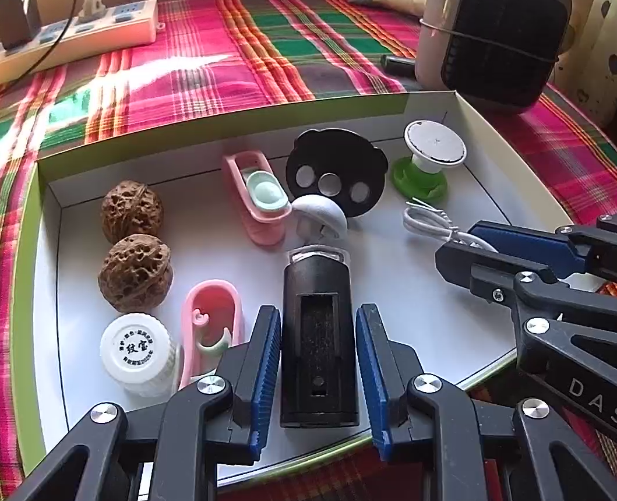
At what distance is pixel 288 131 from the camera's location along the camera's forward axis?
0.573 feet

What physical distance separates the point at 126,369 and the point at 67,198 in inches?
4.04

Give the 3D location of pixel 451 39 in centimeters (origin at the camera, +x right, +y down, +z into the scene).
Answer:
(9.9, -14.4, 20.3)

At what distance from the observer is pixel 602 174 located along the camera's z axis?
0.24 m

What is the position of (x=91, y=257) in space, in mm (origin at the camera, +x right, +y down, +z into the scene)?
(-100, 5, 143)

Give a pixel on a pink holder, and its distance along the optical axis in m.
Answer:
[208, 323], 0.122 m

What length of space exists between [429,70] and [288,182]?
154 mm

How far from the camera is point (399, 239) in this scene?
16.9 centimetres

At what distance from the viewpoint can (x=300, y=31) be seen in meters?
0.31

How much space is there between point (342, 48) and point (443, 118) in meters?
0.14

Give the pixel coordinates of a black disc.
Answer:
[337, 172]

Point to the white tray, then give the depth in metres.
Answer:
(508,154), 0.170 metres

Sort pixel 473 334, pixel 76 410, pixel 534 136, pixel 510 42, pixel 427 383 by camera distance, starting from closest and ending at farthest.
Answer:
pixel 427 383 < pixel 76 410 < pixel 473 334 < pixel 510 42 < pixel 534 136

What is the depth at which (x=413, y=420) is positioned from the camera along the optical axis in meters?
0.07

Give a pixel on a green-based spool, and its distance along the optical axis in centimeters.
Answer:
(427, 160), 15.9 centimeters

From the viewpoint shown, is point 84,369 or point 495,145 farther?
point 495,145

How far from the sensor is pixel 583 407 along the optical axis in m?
0.07

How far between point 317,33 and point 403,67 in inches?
4.00

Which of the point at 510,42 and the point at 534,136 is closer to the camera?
the point at 510,42

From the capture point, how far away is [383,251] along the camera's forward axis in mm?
164

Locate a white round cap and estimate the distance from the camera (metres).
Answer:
(137,352), 0.106 metres

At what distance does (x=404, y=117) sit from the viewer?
0.20 meters
